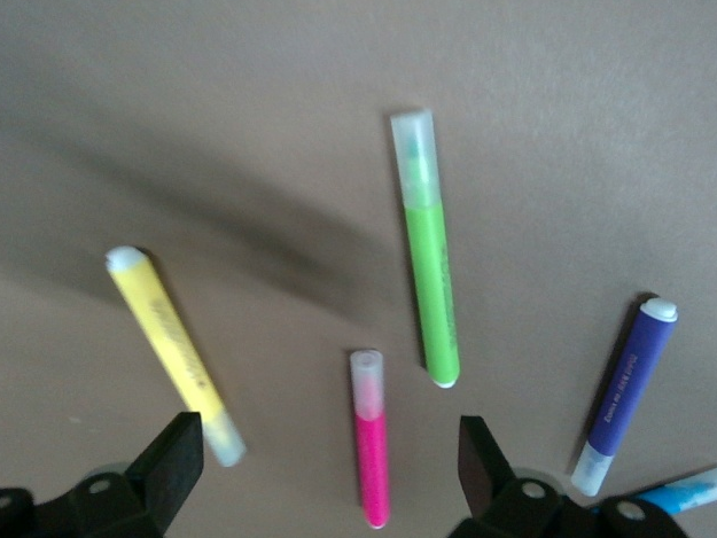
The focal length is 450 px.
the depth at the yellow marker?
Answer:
20.6 cm, roughly.
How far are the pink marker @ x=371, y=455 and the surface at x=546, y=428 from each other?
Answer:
Roughly 10.1 cm.
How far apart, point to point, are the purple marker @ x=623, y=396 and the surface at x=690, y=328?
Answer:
About 4.6 cm apart.
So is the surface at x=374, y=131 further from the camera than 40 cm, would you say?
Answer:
no
